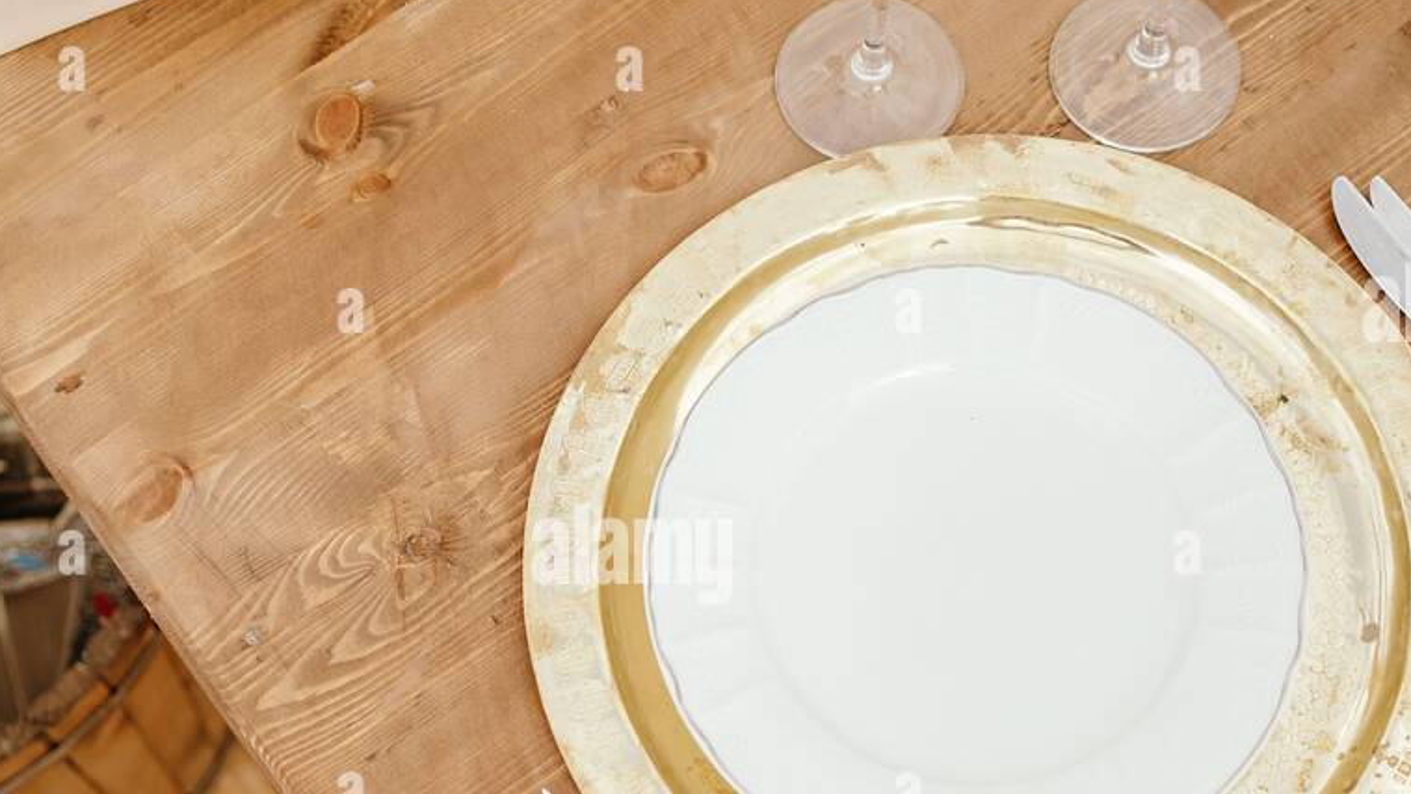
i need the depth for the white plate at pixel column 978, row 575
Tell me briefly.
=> Estimated at 88.9 centimetres.
